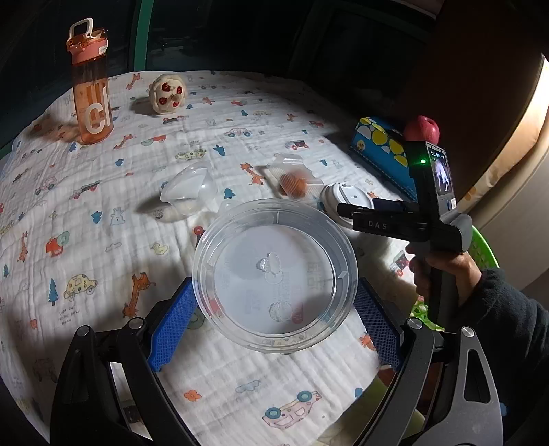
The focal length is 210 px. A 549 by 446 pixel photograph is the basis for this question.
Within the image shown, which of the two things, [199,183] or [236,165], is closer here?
[199,183]

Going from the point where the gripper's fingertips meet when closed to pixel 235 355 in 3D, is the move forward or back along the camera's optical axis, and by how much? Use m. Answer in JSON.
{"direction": "forward", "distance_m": 0.025}

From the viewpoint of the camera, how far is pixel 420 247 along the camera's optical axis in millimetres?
179

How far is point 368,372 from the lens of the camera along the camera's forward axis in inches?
6.44

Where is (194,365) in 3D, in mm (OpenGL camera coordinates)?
(-70, -122, -139)

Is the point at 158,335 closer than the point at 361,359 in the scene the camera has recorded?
Yes

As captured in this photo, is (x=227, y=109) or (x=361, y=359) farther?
(x=227, y=109)

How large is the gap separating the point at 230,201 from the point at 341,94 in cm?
69.0

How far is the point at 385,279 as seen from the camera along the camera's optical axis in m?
0.24

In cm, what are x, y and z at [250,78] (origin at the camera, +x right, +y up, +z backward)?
(-8.8, 48.0, -59.0)

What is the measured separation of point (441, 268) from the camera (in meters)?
0.15

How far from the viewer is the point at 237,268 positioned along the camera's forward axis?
11.9cm

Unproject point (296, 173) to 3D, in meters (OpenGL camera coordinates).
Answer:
(0.029, 0.070, -0.299)

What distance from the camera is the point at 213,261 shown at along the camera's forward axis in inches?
4.65

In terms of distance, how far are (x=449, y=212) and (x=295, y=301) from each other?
0.576 feet

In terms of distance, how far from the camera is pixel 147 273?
0.18 meters

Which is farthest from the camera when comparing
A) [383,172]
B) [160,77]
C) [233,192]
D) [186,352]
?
[383,172]

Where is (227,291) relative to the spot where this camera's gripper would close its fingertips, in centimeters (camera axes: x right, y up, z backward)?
(-2.7, -0.4, 1.8)

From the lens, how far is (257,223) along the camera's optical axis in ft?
0.43

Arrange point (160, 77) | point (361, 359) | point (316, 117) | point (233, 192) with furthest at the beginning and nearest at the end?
point (316, 117), point (160, 77), point (233, 192), point (361, 359)

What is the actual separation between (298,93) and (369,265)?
24.48 inches

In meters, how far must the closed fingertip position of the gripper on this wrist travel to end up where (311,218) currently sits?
0.04

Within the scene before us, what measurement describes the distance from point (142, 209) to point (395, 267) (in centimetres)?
34.1

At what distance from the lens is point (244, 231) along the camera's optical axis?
12.8 centimetres

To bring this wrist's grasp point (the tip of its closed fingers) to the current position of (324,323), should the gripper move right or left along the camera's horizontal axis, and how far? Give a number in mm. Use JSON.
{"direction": "right", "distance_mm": 27}

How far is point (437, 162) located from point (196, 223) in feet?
0.89

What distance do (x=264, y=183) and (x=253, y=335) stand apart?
0.750 ft
